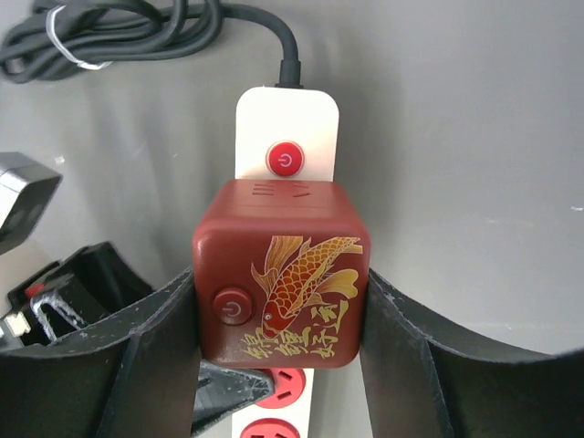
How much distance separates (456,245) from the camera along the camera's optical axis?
19.6cm

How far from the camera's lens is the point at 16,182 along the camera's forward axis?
0.147 meters

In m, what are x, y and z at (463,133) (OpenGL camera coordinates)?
(0.089, 0.046, -0.184)

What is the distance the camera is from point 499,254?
0.191 m

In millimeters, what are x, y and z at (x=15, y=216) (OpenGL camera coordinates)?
(-120, 2, -153)

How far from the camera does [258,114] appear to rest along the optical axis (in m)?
0.153

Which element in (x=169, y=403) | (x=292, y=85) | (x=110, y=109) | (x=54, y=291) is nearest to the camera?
(x=169, y=403)

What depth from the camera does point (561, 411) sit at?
4.1 cm

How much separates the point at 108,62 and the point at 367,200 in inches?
7.42

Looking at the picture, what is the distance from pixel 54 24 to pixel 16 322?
18.3cm

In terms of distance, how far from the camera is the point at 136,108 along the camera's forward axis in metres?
0.236

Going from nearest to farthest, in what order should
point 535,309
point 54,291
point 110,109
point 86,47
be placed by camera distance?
point 54,291 → point 535,309 → point 86,47 → point 110,109

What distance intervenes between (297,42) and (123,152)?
14.0cm

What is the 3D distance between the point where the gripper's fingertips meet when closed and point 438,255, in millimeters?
100

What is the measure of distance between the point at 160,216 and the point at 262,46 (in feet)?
0.430

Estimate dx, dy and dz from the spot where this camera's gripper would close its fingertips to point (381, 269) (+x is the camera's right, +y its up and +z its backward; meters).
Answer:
(0.057, -0.008, -0.062)

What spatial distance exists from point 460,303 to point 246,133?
0.151 metres

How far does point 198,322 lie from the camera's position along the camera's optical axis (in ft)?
0.398

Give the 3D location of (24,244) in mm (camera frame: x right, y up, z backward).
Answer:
(-134, -11, -177)

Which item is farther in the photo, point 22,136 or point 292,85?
point 22,136

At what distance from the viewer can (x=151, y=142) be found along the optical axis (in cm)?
23.9

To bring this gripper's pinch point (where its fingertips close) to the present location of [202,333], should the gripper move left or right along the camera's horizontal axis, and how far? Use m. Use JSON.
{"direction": "left", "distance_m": 0.026}

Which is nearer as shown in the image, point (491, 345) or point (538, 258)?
point (491, 345)

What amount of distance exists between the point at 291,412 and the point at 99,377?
0.167 m

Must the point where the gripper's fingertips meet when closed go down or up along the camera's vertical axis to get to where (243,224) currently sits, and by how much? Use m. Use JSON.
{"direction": "up", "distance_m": 0.019}

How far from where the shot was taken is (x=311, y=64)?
0.198 metres

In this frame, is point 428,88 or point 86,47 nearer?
point 428,88
